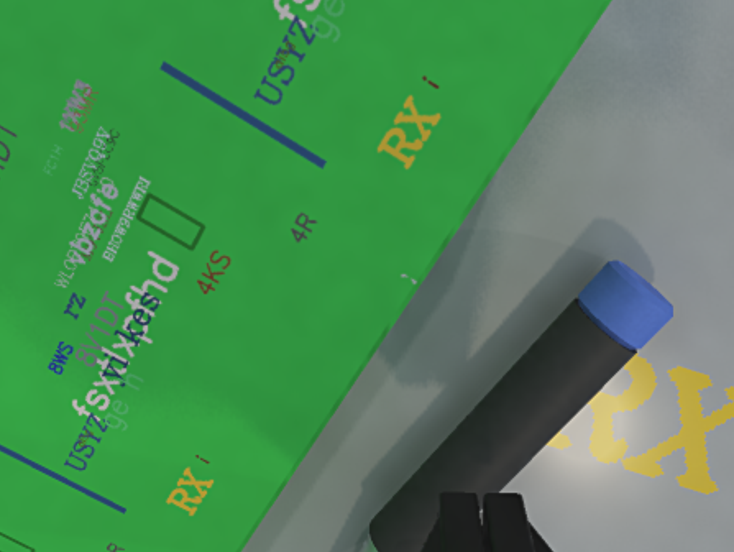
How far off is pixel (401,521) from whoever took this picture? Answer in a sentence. I'd say 0.126 metres.
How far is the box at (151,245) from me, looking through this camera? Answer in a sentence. It's about 0.090 metres away.
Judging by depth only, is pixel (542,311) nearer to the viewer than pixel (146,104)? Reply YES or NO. NO
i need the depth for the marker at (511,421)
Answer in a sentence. I'd estimate 0.117 metres.
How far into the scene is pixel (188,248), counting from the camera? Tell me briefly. Close to 0.090 metres.
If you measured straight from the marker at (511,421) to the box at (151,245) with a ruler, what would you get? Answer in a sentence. It comes to 0.064 metres.
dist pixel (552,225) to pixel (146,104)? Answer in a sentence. The distance is about 0.067 metres.
